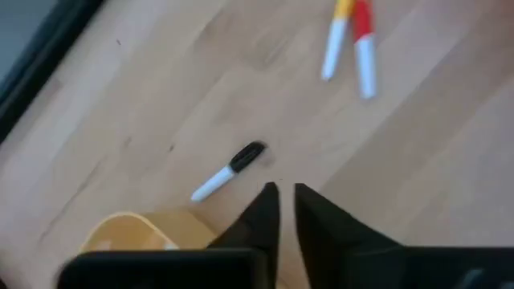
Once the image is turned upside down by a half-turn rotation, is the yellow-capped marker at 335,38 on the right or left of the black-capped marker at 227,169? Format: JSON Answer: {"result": "left"}
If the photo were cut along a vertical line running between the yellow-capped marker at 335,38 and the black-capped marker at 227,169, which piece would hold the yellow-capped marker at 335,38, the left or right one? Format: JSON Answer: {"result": "right"}
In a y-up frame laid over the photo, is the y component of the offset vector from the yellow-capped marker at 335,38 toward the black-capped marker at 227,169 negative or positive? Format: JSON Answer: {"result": "negative"}
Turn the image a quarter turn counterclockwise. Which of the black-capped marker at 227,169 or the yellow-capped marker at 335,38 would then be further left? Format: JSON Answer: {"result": "the yellow-capped marker"}
